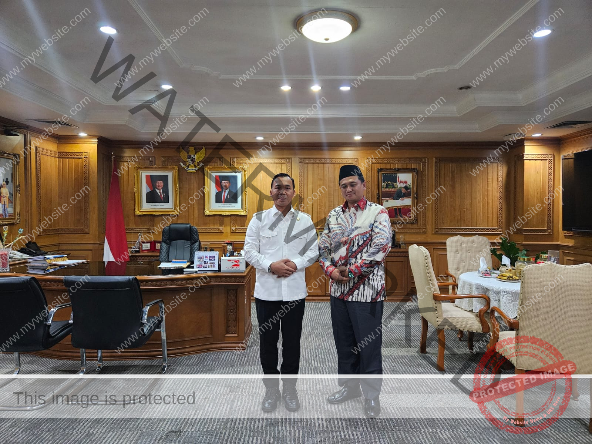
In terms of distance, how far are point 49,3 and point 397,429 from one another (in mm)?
3745

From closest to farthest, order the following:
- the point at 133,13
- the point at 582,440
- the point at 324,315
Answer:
the point at 582,440 → the point at 133,13 → the point at 324,315

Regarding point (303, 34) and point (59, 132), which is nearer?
point (303, 34)

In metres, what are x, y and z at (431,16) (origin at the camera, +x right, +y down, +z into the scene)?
(1.03, -1.56, 2.77)

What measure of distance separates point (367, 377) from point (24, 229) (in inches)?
198

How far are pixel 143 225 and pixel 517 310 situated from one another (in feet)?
18.5

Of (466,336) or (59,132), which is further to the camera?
(59,132)

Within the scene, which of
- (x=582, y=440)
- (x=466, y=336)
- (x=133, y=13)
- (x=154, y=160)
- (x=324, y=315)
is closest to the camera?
(x=582, y=440)

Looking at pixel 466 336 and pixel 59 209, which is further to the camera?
pixel 59 209

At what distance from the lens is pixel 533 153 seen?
5855 millimetres

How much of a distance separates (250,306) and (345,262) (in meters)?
1.98

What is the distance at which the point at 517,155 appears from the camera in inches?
238

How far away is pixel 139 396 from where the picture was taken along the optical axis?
2.76m

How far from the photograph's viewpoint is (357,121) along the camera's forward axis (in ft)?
17.7

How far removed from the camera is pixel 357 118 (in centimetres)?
525

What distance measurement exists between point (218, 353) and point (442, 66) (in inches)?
144

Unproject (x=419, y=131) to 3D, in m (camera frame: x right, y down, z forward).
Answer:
(1.92, -1.41, 5.64)

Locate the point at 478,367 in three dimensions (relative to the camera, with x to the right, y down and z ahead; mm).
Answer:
(1656, 1318, 3299)

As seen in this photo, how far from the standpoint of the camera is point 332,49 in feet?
10.9

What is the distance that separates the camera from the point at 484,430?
233 centimetres

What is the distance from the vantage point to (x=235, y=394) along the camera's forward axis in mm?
2799

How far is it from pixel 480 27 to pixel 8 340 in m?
4.33

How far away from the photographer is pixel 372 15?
2752mm
